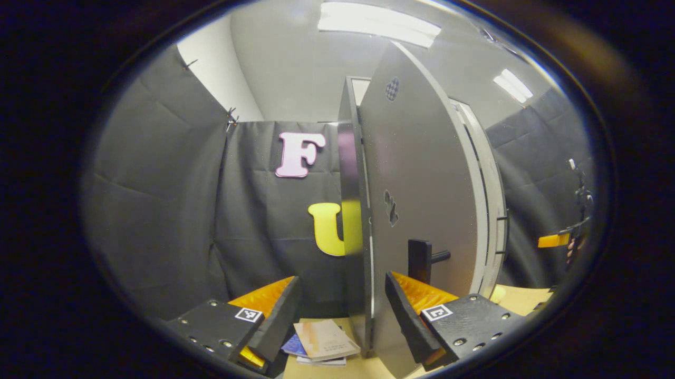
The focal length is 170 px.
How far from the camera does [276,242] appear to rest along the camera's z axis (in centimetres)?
74.2

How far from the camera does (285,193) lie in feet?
2.75

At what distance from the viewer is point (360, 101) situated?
0.40 m

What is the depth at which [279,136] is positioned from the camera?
0.94 metres

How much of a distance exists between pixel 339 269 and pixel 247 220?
53.6 cm

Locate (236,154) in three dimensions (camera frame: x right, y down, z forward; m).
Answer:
(-0.587, -0.251, 0.831)

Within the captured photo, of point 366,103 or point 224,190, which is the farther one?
point 224,190

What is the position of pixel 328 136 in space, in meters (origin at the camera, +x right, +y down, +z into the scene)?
(-0.056, -0.405, 1.018)

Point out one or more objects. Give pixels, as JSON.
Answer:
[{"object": "table", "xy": [519, 297]}]

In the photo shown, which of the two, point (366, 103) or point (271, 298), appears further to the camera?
point (366, 103)

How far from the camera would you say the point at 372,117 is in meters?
0.35

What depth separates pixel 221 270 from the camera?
587 mm

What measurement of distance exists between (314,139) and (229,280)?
1016 mm

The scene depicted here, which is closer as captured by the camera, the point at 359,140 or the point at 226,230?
the point at 359,140

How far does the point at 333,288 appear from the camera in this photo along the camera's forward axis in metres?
0.73

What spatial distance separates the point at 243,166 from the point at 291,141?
1.064 feet

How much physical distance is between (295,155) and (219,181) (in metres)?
0.47

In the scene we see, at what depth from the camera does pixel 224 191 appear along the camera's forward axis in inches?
29.28
